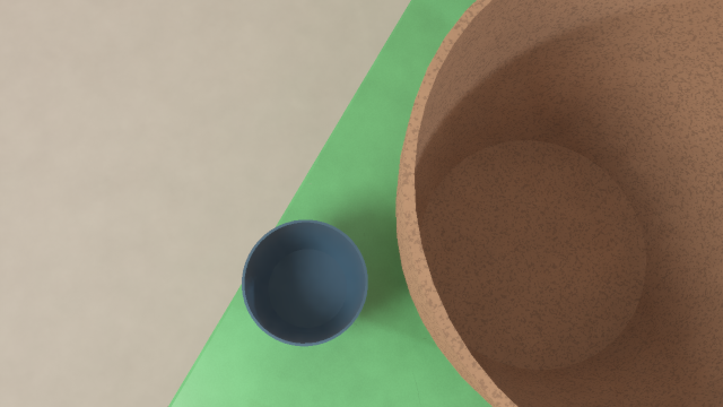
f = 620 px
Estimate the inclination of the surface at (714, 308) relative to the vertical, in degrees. 11 degrees.
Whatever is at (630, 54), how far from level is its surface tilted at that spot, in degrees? 81 degrees.
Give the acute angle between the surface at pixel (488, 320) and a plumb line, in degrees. 90 degrees.
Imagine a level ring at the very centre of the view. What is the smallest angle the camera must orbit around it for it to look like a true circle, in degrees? 12 degrees.
